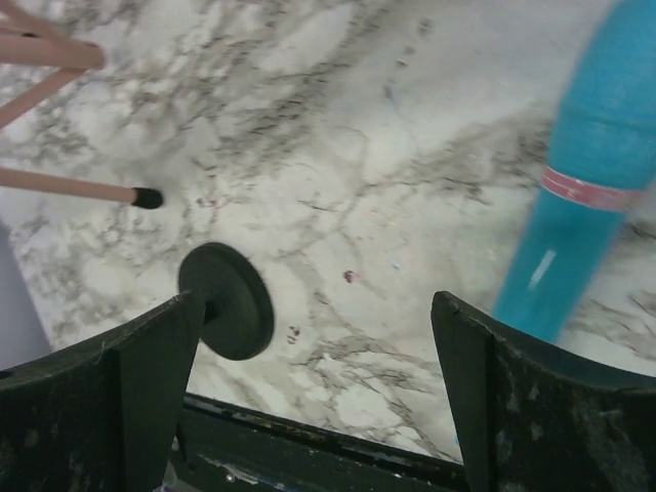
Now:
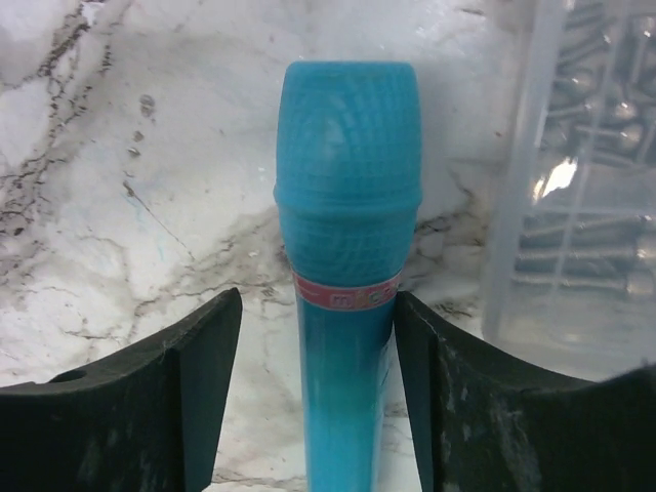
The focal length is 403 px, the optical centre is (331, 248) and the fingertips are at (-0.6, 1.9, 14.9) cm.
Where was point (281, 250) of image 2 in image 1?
[497, 156]
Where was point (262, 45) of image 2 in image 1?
out of view
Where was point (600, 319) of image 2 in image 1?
out of view
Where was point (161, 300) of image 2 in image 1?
[381, 186]
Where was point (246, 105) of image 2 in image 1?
[509, 31]
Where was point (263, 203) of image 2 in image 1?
[496, 113]
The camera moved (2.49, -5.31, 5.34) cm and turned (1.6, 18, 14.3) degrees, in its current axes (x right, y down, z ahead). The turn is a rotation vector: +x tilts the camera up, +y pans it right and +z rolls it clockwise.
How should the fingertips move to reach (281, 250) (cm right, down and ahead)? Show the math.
Same point in image 1: (497, 156)
Lens distortion: small
Corrected for the turn = (497, 156) rotated by (-1.6, -18, -14.3) degrees = (339, 153)
Parallax in y = 153 - 250 = -97 px
Pixels from centre = 153 - 248 = -95 px
Depth = (focal length · move down - pixels from centre · move ahead) / parallax = (403 · (-5.31) - (-95) · 5.34) / (-97) = (-2139.93 - (-507.3)) / (-97) = -1632.63 / (-97) = 16.8 cm
Right of the camera = (x - centre x) · depth / focal length = (281 - 331) · 16.8 / 403 = -2.1 cm
Down from the camera = (y - centre y) · depth / focal length = (250 - 248) · 16.8 / 403 = 0.1 cm
From the fingertips = (right, down, depth) - fingertips = (-2.1, 0.1, 16.8) - (-0.6, 1.9, 14.9) = (-1.5, -1.8, 1.9) cm
Would the fingertips close on that exact spot? no
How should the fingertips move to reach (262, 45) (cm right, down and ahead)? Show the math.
Same point in image 1: out of view, so can't triangulate
Depth ≈ 13.7 cm
Right of the camera = (x - centre x) · depth / focal length = (262 - 331) · 13.7 / 403 = -2.3 cm
Down from the camera = (y - centre y) · depth / focal length = (45 - 248) · 13.7 / 403 = -6.9 cm
From the fingertips = (right, down, depth) - fingertips = (-2.3, -6.9, 13.7) - (-0.6, 1.9, 14.9) = (-1.7, -8.8, -1.2) cm
Would the fingertips close on that exact spot? no
